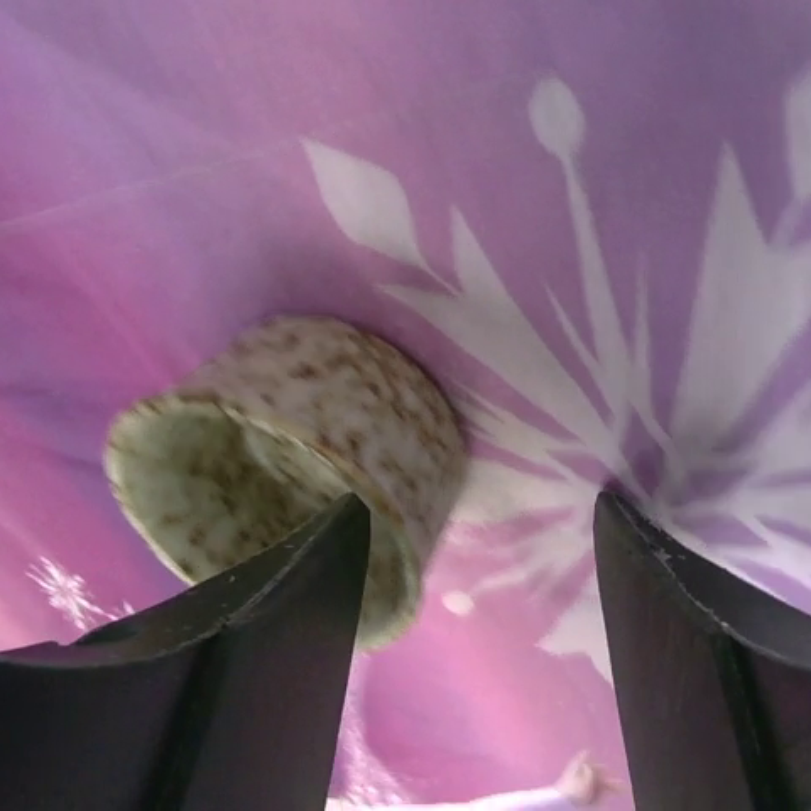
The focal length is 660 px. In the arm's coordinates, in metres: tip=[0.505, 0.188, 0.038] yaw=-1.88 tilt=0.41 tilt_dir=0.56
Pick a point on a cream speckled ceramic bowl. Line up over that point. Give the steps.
Cream speckled ceramic bowl: pixel (311, 413)
Going straight down, the gripper lands at: (489, 482)
Gap right in the picture: about -0.024 m
Gap up in the picture: about 0.034 m
Picture right, in the arm's axes = (cos(yaw), sin(yaw)) = (cos(-1.88), sin(-1.88)) = (-0.304, -0.953)
Picture up, in the arm's axes = (-sin(yaw), cos(yaw)) = (0.953, -0.304)
Move = gap right * picture right + gap up * picture up = -0.024 * (-0.304, -0.953) + 0.034 * (0.953, -0.304) = (0.040, 0.013) m
Target = tip + move = (0.505, 0.188) + (0.040, 0.013) = (0.545, 0.201) m
Distance to move = sqrt(0.040^2 + 0.013^2) = 0.042 m
Already lined up (within 0.02 m)? 0.042 >= 0.02, so no
